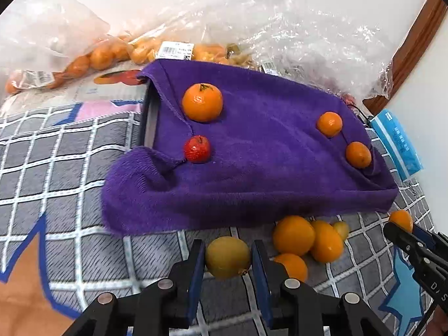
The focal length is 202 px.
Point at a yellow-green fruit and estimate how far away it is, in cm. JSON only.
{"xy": [228, 257], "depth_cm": 11.1}
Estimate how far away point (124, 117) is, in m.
0.18
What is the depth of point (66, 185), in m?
0.13
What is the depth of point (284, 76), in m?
0.29
